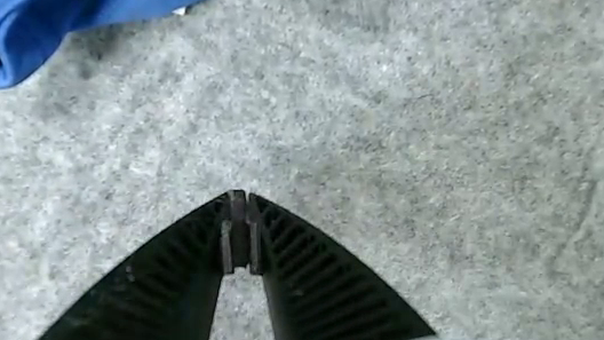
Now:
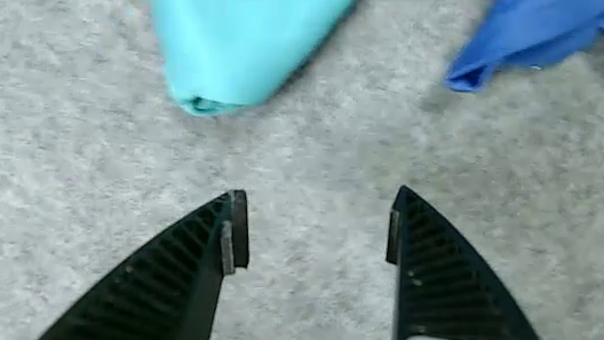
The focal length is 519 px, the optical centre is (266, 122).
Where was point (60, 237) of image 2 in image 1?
out of view
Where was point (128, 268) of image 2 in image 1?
on the gripper
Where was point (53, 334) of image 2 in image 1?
on the gripper
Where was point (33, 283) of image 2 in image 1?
out of view
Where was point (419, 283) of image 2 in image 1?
on the gripper
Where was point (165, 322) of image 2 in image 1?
on the gripper
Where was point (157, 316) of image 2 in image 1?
on the gripper
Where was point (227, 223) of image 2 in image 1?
on the gripper
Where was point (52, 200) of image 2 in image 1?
out of view
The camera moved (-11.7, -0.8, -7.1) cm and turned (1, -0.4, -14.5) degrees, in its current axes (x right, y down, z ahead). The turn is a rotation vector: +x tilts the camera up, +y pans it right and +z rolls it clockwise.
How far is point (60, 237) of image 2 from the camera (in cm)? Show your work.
In image 1: out of view, so can't triangulate
Estimated depth ≈ 22.8 cm
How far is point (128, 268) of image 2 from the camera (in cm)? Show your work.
In image 1: it moves with the camera, so can't triangulate
Estimated depth ≈ 10.2 cm
